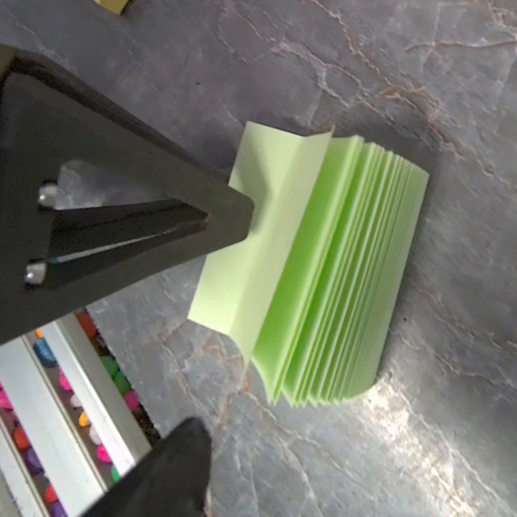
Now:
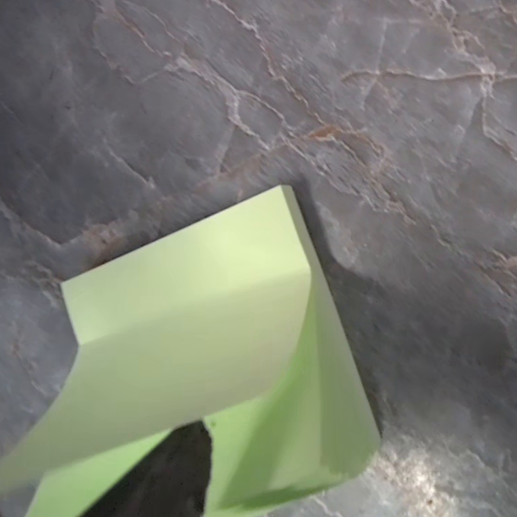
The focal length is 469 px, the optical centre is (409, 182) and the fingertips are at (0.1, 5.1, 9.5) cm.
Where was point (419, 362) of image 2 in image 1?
[468, 269]
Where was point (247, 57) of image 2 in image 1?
[333, 38]
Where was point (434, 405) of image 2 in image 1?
[480, 304]
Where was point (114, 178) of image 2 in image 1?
[231, 134]
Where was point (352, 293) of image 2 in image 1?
[413, 215]
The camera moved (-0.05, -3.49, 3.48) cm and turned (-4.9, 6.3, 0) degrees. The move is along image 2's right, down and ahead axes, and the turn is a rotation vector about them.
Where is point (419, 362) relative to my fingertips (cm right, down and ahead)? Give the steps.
In image 1: (468, 269)
Lens distortion: small
Corrected for the turn = (468, 269) rotated by (4.9, -6.3, 0) degrees = (416, 228)
Shift in y = 228 - 362 = -134 px
Pixels from centre = 228 - 182 = 46 px
Depth = (focal length · move down - pixels from centre · move ahead) / shift = (469 · (-3.49) - 46 · 3.48) / (-134) = (-1636.81 - 160.08) / (-134) = -1796.89 / (-134) = 13.4 cm
Right of the camera ≈ 0.3 cm
Down from the camera ≈ 4.8 cm
Offset = (right, down, depth) - fingertips = (0.3, 4.8, 13.4) - (0.1, 5.1, 9.5) = (0.2, -0.3, 3.9) cm
Between the fingers? no
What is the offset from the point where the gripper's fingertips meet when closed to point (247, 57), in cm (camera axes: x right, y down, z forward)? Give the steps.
In image 1: (333, 38)
Lens distortion: small
Corrected for the turn = (333, 38) rotated by (4.9, -6.3, 0) degrees = (276, -11)
Shift in y = -11 - 57 = -68 px
Pixels from centre = -11 - 182 = -193 px
Depth = (focal length · move down - pixels from centre · move ahead) / shift = (469 · (-3.49) - (-193) · 3.48) / (-68) = (-1636.81 - (-671.64)) / (-68) = -965.17 / (-68) = 14.2 cm
Right of the camera ≈ -4.9 cm
Down from the camera ≈ -3.5 cm
Offset = (right, down, depth) - fingertips = (-4.9, -3.5, 14.2) - (0.1, 5.1, 9.5) = (-5.0, -8.6, 4.7) cm
Between the fingers? no
